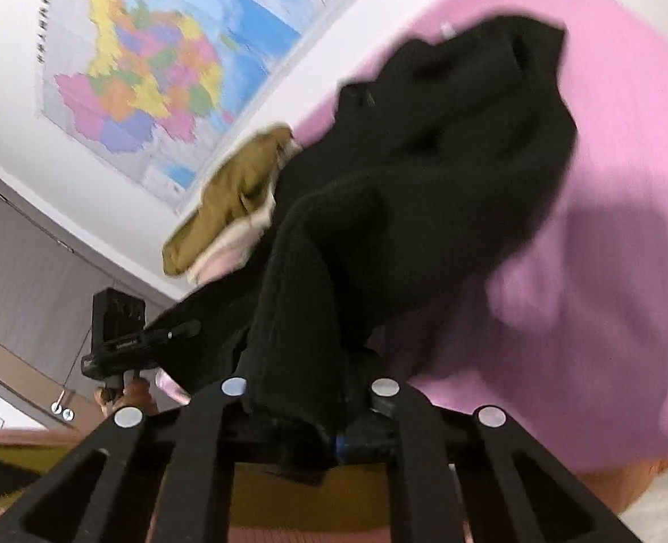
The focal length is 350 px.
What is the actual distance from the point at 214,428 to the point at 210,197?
623mm

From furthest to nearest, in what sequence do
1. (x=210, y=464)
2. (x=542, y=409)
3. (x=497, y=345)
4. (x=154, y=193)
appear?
(x=154, y=193) → (x=497, y=345) → (x=542, y=409) → (x=210, y=464)

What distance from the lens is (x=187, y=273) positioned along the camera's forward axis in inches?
30.34

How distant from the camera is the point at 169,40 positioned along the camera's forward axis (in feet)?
1.722

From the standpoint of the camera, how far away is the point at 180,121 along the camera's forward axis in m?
0.719

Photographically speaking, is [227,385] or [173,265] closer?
[227,385]

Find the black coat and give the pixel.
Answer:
(423,185)

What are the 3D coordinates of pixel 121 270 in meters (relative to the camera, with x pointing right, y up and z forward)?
(-1.070, -0.019, 1.554)

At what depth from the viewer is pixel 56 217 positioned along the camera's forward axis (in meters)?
1.345

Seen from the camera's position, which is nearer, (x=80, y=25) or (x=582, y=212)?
(x=582, y=212)

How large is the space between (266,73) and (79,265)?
1.466 m

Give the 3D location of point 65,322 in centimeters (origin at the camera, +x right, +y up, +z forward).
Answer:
(-127.8, -28.6, 132.7)

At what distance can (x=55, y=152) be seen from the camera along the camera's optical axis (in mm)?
923

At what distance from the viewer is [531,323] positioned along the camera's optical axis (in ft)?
0.574

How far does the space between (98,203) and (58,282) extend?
0.564 metres

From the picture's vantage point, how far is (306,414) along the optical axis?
78mm

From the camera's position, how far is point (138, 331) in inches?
16.10

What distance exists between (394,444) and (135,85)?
0.869 m
